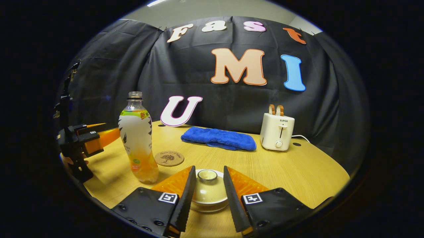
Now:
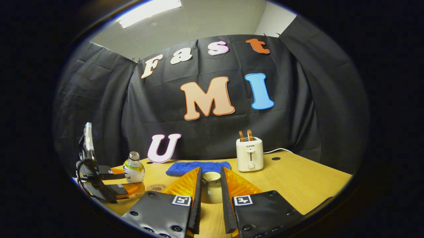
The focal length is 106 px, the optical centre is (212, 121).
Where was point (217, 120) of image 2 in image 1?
[245, 89]
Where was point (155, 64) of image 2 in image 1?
[184, 31]
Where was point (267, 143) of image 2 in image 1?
hidden
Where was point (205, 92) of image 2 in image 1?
[238, 59]
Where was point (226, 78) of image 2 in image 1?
[261, 52]
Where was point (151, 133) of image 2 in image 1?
[169, 94]
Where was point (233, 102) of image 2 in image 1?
[265, 75]
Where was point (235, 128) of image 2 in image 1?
[263, 102]
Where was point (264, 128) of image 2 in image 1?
[292, 110]
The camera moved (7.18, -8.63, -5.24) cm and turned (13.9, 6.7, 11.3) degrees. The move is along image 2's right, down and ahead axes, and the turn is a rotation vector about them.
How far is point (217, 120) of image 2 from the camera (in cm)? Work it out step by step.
Same point in image 1: (245, 89)
Lens distortion: too large to triangulate
Depth ≈ 72.4 cm
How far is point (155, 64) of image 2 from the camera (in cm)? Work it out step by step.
Same point in image 1: (184, 31)
Lens distortion: too large to triangulate
Depth ≈ 92.4 cm
